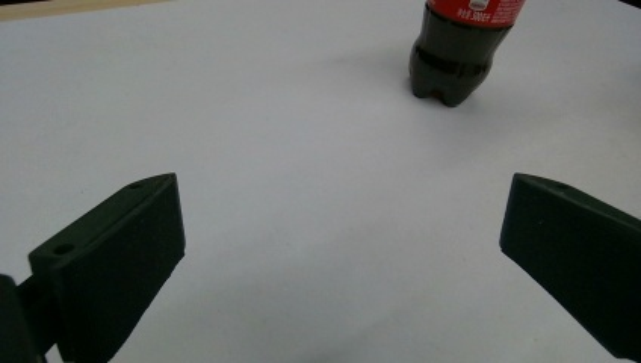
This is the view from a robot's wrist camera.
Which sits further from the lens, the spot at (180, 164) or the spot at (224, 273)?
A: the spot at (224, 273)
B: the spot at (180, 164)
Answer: B
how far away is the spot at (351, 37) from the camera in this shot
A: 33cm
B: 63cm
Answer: A
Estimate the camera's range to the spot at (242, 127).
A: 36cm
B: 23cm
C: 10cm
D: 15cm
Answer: B
